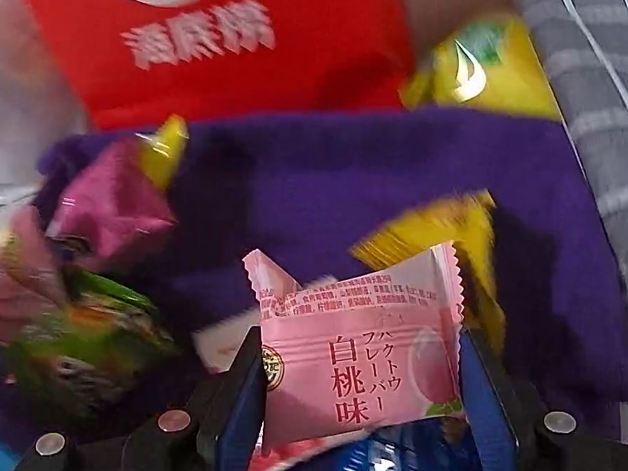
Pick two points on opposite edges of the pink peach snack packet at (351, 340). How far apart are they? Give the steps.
Actual span ≈ 5.2 cm
Endpoints: (263, 350), (459, 329)
Span in pixels = √((459 - 263)² + (350 - 329)²) = 197 px
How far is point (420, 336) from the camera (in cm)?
10.9
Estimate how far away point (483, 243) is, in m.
0.13
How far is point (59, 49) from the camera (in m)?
0.22
